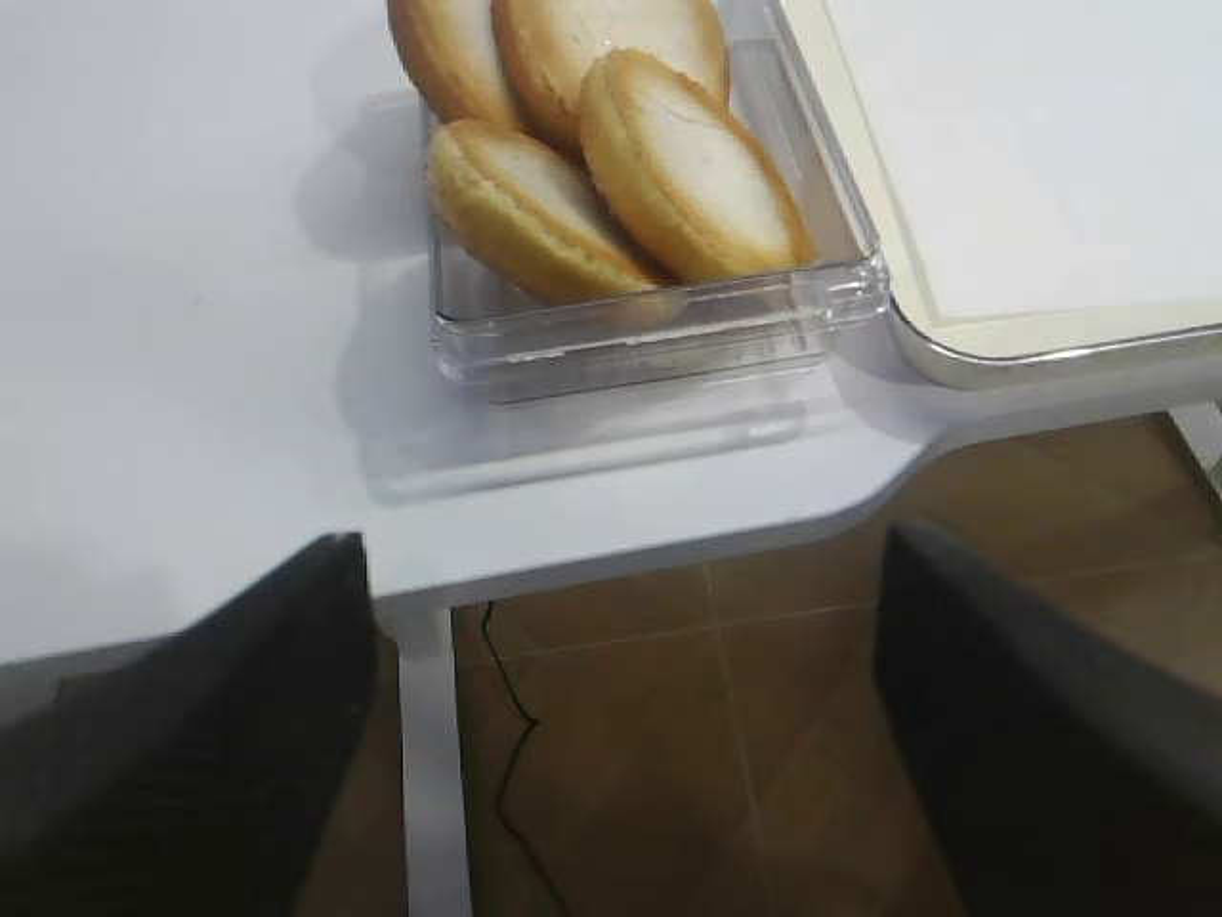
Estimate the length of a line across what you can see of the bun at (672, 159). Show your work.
Actual size ≈ 8.4 cm
Opposite edges: (597, 62), (760, 274)
Size in pixels = √((760 − 597)² + (274 − 62)²) = 267 px
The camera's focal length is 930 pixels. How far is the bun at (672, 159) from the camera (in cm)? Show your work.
Distance from the camera = focal length × actual size / size in pixels = 930 × 8.4 / 267 = 29.3 cm
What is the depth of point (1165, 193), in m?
0.346
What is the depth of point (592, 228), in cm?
27.3
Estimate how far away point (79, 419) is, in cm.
32.2
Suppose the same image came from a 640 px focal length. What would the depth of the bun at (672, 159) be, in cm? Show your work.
Distance from the camera = focal length × actual size / size in pixels = 640 × 8.4 / 267 = 20.1 cm
